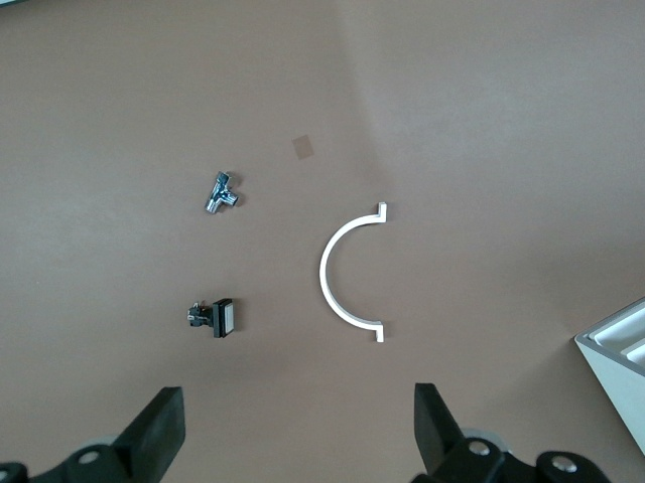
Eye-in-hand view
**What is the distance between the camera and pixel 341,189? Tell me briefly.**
Somewhere near 55.8 cm.

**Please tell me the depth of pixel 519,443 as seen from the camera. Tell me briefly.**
Pixel 519,443 sits about 59.1 cm away.

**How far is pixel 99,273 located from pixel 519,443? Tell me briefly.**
Close to 68.5 cm.

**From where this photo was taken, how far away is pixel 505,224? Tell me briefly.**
55.8 cm or so.

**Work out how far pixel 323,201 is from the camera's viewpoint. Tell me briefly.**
Its depth is about 56.0 cm.

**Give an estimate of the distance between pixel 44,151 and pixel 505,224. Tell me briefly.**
My estimate is 67.3 cm.

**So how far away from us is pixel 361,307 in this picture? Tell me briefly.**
57.4 cm from the camera.

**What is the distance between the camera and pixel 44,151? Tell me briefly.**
The camera is 56.0 cm from pixel 44,151.

